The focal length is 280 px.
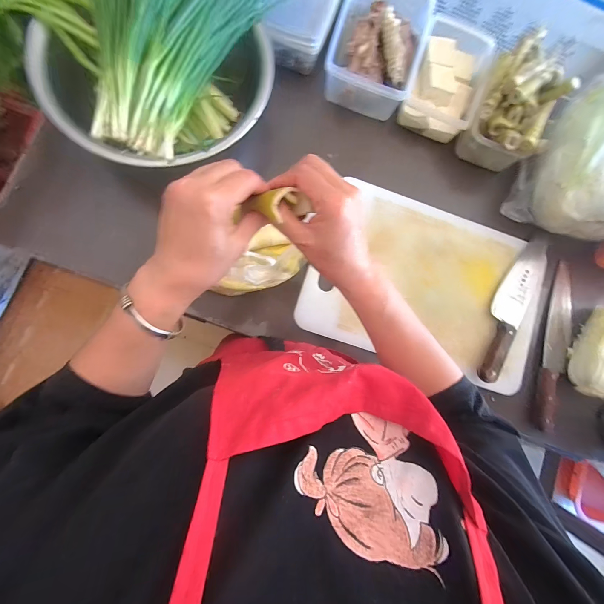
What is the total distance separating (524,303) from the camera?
0.52 meters

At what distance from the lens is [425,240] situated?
522 mm

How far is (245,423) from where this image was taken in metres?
0.20

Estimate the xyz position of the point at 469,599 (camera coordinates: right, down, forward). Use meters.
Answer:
(0.086, 0.154, 0.147)

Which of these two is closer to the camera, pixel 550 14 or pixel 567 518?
pixel 567 518

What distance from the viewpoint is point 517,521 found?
0.18m

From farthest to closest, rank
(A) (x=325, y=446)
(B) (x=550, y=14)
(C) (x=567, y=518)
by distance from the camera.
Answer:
(B) (x=550, y=14) → (C) (x=567, y=518) → (A) (x=325, y=446)

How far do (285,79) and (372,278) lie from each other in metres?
0.49

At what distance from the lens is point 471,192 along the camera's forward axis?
0.59m

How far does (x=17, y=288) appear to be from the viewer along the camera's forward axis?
1.18 metres

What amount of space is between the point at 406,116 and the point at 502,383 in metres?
0.51

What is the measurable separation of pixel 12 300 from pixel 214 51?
1376mm

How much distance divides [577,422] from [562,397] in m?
0.05

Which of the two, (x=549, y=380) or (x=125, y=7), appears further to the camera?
(x=549, y=380)

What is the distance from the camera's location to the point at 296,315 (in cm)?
49.2

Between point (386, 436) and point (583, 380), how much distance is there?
50.5 centimetres

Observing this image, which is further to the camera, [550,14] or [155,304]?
[550,14]

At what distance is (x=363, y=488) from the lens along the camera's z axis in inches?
7.63

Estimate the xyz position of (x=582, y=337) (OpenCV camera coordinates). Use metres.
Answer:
(0.510, 0.065, 0.517)

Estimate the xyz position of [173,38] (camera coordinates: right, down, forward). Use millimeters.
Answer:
(-181, -370, 399)

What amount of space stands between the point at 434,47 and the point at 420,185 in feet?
0.75

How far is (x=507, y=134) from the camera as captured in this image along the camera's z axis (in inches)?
18.67

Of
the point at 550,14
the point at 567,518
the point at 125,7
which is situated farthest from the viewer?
the point at 550,14
